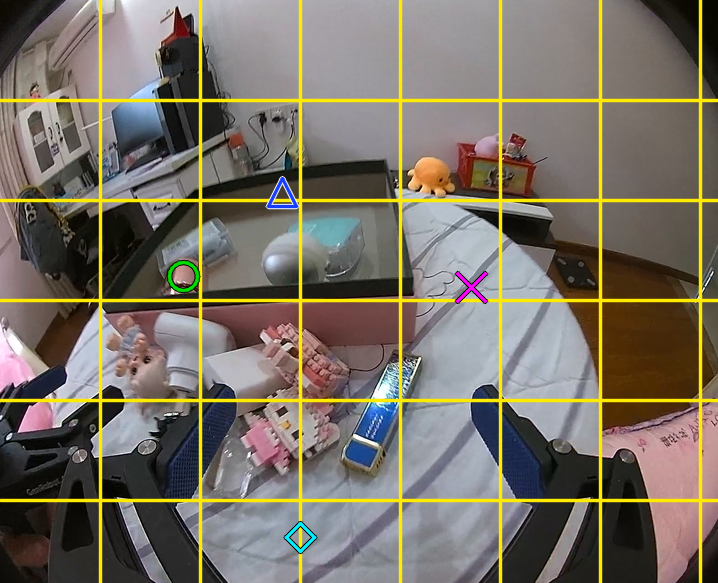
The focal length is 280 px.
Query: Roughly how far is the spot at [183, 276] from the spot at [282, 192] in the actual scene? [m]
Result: Roughly 0.193 metres.
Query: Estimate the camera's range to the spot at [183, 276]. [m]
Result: I'd say 0.213 metres.
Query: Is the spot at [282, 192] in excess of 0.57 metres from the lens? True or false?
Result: false
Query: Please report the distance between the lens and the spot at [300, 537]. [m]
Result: Roughly 0.106 metres from the viewpoint.
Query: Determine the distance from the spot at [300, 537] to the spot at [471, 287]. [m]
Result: Straight line: 0.225 metres.
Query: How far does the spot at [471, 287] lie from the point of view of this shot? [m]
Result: Estimated at 0.232 metres.
